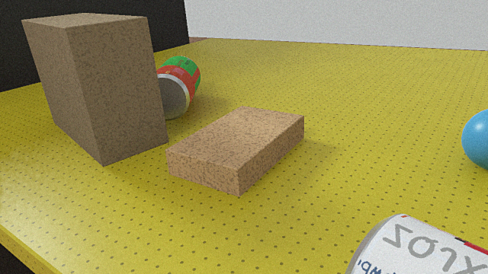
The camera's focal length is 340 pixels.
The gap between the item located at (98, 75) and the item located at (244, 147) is 2.2 inches.
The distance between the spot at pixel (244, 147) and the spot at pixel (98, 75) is 6.2 inches.
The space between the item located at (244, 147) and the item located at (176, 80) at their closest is 3.1 inches.
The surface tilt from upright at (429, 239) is 86°.
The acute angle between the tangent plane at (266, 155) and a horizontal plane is 90°.
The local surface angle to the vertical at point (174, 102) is 0°.
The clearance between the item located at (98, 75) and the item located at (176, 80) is 0.5 inches.
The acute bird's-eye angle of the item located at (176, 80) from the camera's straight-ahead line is 3°.
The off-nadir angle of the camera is 65°.
